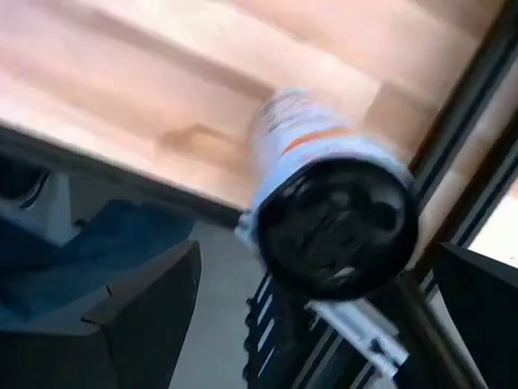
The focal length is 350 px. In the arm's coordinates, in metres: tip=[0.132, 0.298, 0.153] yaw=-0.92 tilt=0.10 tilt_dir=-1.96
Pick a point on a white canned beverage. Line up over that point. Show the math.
White canned beverage: at (327, 226)
Spot straight below the gripper: (320, 232)
Gap right in the image ≈ 0.003 m
Gap up in the image ≈ 0.002 m
Image right, in the arm's axes = (cos(yaw), sin(yaw)) = (cos(-0.92), sin(-0.92)) = (0.606, -0.796)
Image up, in the arm's axes = (-sin(yaw), cos(yaw)) = (0.796, 0.606)
Move = gap right * image right + gap up * image up = 0.003 * (0.606, -0.796) + 0.002 * (0.796, 0.606) = (0.003, -0.001) m
Goal = tip + move = (0.132, 0.298) + (0.003, -0.001) = (0.135, 0.297) m
Length of the move = sqrt(0.003^2 + (-0.001)^2) = 0.003 m
Lined up to begin with (within 0.02 m)? 0.003 < 0.02, so yes
